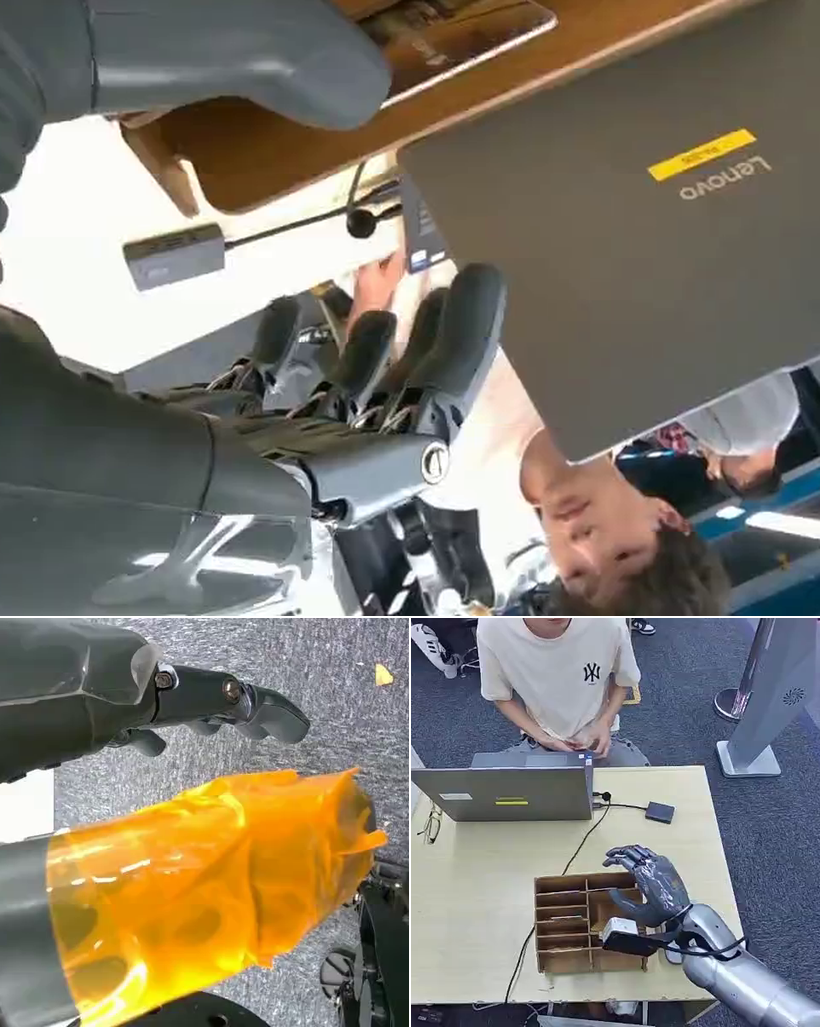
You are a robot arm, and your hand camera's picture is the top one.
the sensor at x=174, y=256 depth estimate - 419mm
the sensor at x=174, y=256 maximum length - 70mm
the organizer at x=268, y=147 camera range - 166mm
